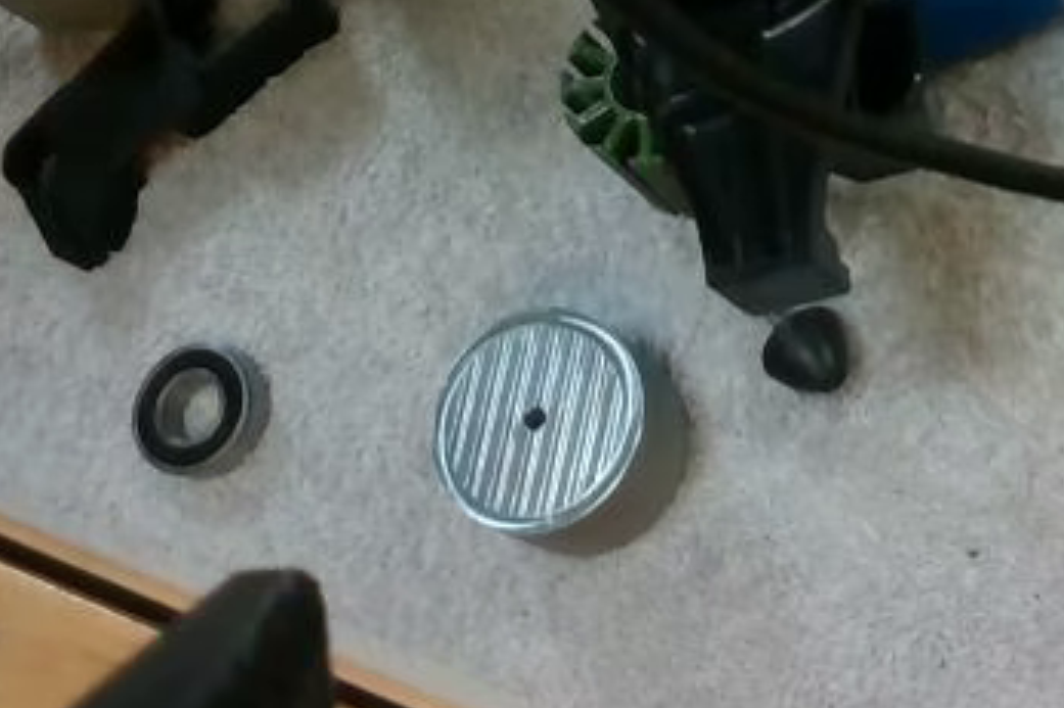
[request] Tell me the distance from the camera to the ribbed metal disc at pixel (538, 436).
[reply] 39.5 centimetres
[request] Estimate the ribbed metal disc at pixel (538, 436)'s real width, not how big it looks in the image.
[reply] 4.8 centimetres
